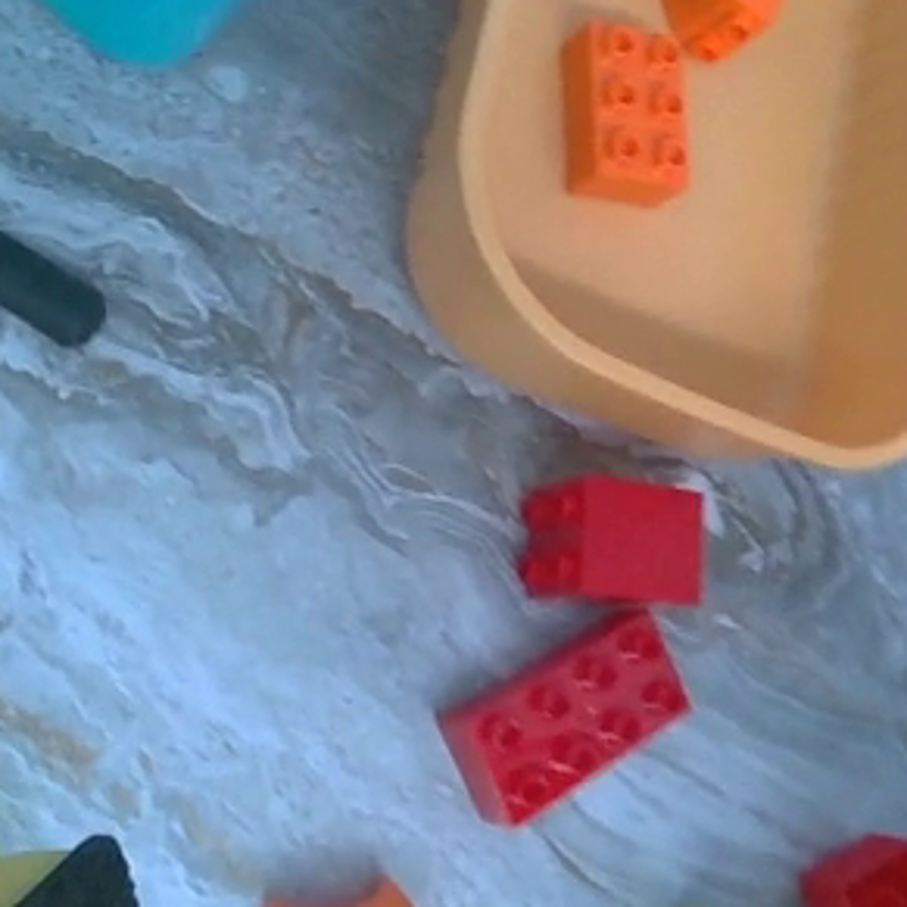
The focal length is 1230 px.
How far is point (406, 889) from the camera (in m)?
0.313
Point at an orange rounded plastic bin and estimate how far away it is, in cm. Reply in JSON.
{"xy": [774, 316], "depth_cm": 39.8}
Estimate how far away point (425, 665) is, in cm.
32.4
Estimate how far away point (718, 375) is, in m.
0.383
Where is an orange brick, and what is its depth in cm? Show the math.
Pixel: (621, 70)
Edges: (619, 22), (630, 202)
Size in pixels = sqrt((630 - 619)^2 + (202 - 22)^2) = 180 px
Actual size: about 5.2 cm
Distance from the camera = focal length * actual size / size in pixels = 1230 * 5.2 / 180 = 35.5 cm
